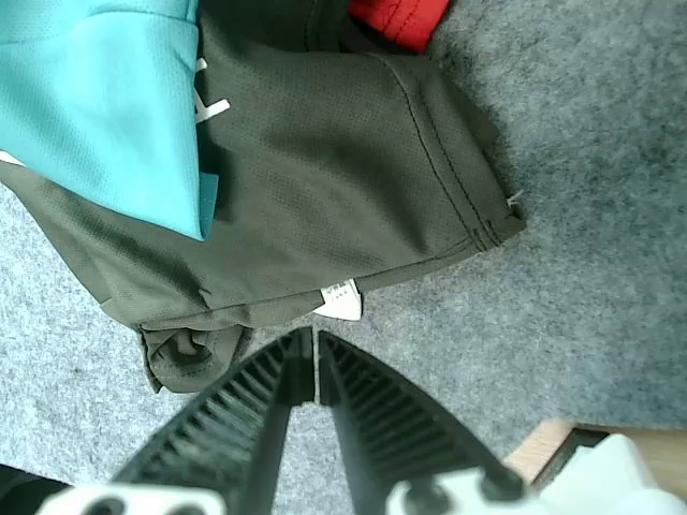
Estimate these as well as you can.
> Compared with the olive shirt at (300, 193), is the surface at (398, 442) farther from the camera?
No.
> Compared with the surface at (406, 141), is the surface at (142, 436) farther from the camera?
Yes.
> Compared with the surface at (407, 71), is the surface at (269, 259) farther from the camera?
Yes.
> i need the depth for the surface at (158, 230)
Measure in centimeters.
21.8 cm.
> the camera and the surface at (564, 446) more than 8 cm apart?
Yes.
